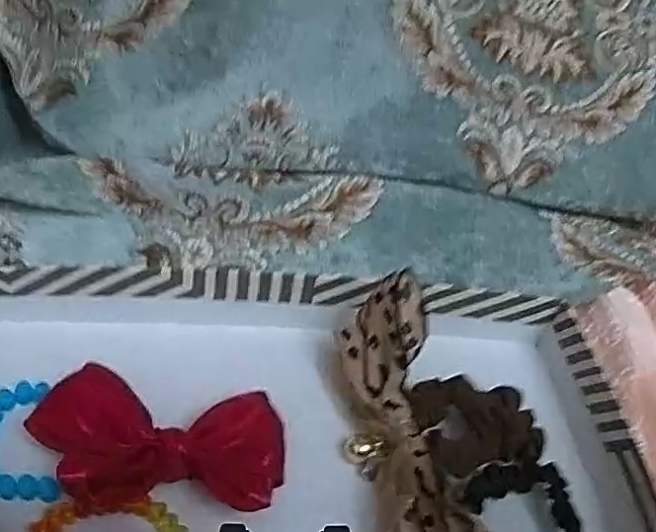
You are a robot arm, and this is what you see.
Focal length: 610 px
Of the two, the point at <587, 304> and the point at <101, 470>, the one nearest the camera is the point at <101, 470>.
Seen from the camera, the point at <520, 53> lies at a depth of 0.397 m.
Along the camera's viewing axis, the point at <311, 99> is 0.392 m out.
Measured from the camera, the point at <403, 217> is 0.398 m away.
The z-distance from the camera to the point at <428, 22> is 0.380 m.
